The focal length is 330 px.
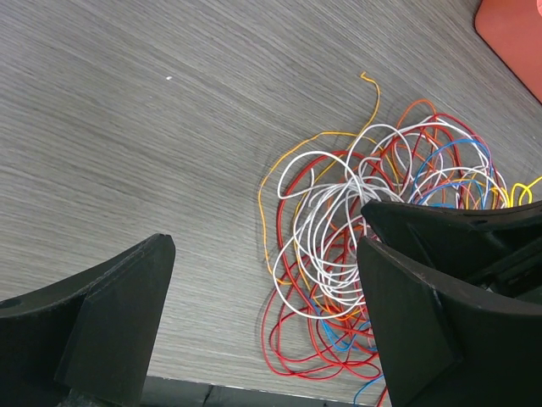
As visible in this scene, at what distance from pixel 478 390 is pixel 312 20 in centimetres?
27.6

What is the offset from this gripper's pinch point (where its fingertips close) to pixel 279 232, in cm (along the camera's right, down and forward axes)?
(1.0, 0.5, 13.5)

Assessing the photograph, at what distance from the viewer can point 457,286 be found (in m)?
0.088

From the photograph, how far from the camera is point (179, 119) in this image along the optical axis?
0.789ft

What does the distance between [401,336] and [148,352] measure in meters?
0.088

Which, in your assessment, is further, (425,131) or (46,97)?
(425,131)

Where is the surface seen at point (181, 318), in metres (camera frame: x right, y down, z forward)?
(-0.072, 0.090, 0.264)

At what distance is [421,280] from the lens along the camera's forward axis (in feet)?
0.303

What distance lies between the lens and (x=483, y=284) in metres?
0.182

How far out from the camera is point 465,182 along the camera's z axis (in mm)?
347

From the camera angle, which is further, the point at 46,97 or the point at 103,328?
the point at 46,97

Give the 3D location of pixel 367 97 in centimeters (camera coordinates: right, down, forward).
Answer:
(8.8, -9.8, 30.3)

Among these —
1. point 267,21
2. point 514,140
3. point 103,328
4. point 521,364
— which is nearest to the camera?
point 521,364

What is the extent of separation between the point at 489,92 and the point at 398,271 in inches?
14.31

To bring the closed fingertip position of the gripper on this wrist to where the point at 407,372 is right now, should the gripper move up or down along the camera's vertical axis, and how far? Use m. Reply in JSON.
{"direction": "down", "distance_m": 0.031}

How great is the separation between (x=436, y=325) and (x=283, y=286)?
0.224 metres

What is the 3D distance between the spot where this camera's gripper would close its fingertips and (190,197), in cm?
12.1

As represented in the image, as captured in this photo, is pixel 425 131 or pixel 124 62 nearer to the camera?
pixel 124 62

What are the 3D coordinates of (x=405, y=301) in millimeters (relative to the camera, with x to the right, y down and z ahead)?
(40, 29, 98)

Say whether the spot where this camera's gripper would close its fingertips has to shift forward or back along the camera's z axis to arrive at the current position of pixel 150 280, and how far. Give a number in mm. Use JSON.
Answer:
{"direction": "back", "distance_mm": 28}

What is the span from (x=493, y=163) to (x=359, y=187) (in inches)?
8.19

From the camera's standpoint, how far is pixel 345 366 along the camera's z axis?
0.321 meters

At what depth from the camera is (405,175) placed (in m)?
0.331

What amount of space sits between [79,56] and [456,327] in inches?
9.70

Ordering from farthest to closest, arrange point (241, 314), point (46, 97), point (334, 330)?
1. point (334, 330)
2. point (241, 314)
3. point (46, 97)

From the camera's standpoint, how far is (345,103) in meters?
0.294

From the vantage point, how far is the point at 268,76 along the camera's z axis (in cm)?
26.2
